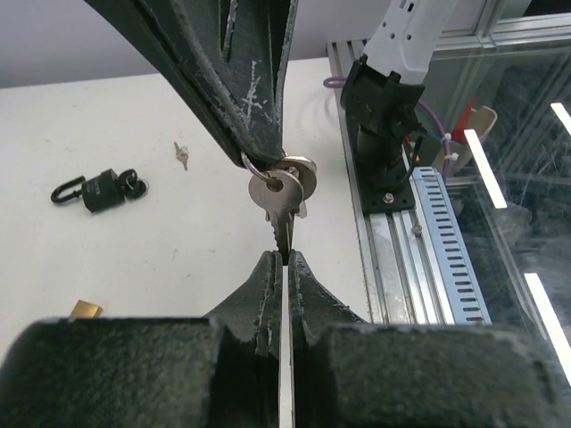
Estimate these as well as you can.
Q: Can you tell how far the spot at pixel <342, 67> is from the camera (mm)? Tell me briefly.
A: Somewhere near 646 mm.
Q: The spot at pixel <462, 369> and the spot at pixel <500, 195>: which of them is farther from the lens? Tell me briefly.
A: That would be the spot at pixel <500, 195>.
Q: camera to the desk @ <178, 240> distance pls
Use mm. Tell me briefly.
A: 463 mm, roughly.
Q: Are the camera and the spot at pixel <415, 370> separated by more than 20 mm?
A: Yes.
